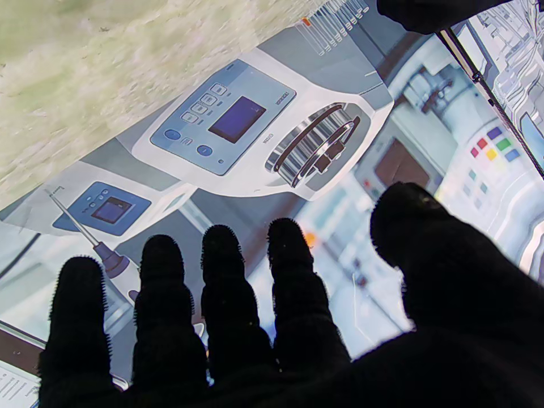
**Question:** Estimate depth: the spot at pixel (377, 81). (in cm) Round it. Return JSON.
**Answer:** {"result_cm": 97}

**Question:** Could you figure out which of the spot at pixel (17, 51) and the spot at pixel (260, 97) is farther away? Return JSON.
**Answer:** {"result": "spot at pixel (260, 97)"}

**Question:** Report the depth value at the spot at pixel (14, 343). (in cm) Round it. Return JSON.
**Answer:** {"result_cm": 42}

**Question:** Looking at this photo, would you say the spot at pixel (536, 115) is nearer to the camera than the spot at pixel (420, 249)? Return JSON.
**Answer:** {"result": false}

**Question:** does the spot at pixel (29, 324) sit further than 79 centimetres away from the lens
Return JSON.
**Answer:** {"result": false}

